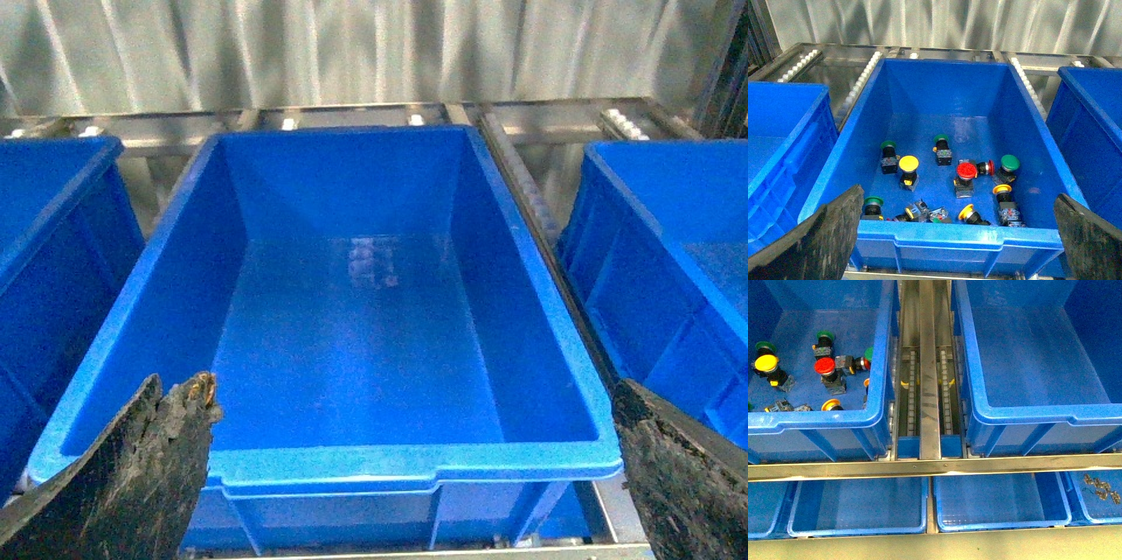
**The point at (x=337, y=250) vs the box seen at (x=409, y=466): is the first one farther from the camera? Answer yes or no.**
Yes.

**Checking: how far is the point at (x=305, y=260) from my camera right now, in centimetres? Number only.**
70.8

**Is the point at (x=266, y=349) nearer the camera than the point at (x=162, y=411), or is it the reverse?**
point at (x=162, y=411)

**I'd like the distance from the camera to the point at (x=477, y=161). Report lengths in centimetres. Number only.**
59.3

